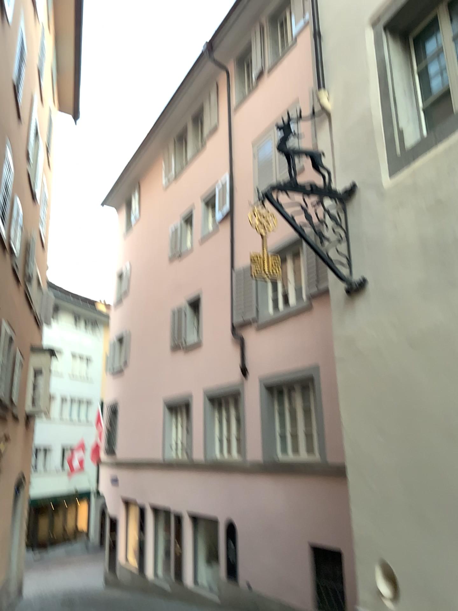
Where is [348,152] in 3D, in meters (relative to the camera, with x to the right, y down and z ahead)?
(1.08, -1.38, 4.66)

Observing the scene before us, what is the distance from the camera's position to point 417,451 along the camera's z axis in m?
3.61

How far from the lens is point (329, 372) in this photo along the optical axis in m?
4.77

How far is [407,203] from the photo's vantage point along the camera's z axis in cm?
388

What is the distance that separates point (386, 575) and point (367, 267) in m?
2.39

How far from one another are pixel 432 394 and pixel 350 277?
1332 mm

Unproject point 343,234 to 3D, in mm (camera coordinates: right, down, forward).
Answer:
(1033, -635, 4633)

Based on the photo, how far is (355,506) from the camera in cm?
424

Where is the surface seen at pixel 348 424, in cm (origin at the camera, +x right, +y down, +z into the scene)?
(103, 105, 442)

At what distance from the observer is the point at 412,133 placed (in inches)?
161

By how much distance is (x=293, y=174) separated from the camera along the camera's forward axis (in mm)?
4715

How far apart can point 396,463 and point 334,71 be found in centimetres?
360

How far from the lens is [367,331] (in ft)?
13.9

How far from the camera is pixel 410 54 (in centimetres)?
428

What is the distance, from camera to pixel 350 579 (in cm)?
432
